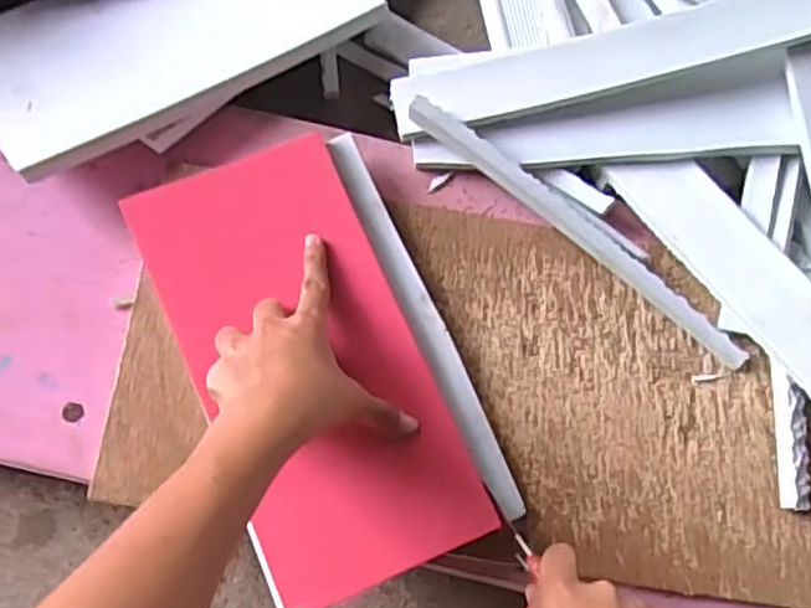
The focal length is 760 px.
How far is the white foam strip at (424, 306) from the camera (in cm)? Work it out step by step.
Opposite edges: (335, 135), (520, 520)
Real size ~ 27.0 cm
Size in the image = sqrt((520 - 335)**2 + (520 - 135)**2) = 427 px
Distance = focal length * real size / size in the image = 760 * 27.0 / 427 = 48.1 cm
